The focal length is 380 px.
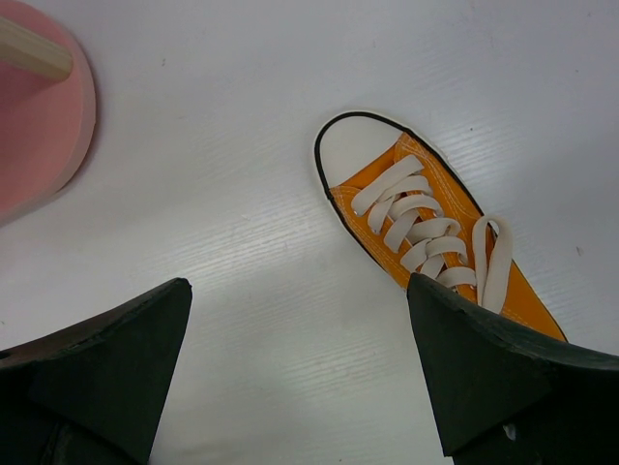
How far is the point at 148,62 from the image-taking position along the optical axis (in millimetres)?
332

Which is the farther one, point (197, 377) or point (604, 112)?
point (197, 377)

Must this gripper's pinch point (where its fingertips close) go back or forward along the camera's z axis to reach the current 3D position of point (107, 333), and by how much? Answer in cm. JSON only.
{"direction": "back", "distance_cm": 5.9}

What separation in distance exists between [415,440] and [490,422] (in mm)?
256

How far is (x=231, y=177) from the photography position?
1.056 ft

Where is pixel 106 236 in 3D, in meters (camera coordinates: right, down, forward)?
(-0.188, 0.001, 0.350)

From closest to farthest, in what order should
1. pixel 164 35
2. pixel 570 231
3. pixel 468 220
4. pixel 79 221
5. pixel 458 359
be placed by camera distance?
pixel 458 359 < pixel 468 220 < pixel 570 231 < pixel 164 35 < pixel 79 221

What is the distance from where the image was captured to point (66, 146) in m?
0.322

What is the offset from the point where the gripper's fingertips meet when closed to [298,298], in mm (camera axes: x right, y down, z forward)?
(-6, 33, 167)

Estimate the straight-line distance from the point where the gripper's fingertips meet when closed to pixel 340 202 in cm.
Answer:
12.6

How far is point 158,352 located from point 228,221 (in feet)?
0.702

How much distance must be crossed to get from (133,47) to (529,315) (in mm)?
376

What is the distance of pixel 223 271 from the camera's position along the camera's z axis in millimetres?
328

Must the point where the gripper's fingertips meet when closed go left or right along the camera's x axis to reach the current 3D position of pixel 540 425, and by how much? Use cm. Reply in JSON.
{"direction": "right", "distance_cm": 4.4}

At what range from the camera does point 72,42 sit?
1.055ft

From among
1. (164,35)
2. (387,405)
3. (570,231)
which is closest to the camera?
(570,231)

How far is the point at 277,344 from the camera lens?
32.2 cm

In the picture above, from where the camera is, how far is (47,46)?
0.293m

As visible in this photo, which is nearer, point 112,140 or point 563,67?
point 563,67

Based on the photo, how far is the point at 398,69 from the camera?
0.952 feet

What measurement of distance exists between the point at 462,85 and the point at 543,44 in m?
0.060

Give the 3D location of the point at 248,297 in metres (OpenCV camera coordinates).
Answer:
(-0.054, 0.053, 0.325)

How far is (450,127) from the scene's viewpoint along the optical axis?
285 mm

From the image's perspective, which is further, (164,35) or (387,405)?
(164,35)

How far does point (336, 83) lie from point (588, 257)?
226 mm

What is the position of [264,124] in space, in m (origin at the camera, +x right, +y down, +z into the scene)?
(-0.038, -0.091, 0.314)

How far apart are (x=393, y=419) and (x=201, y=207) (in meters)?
0.236
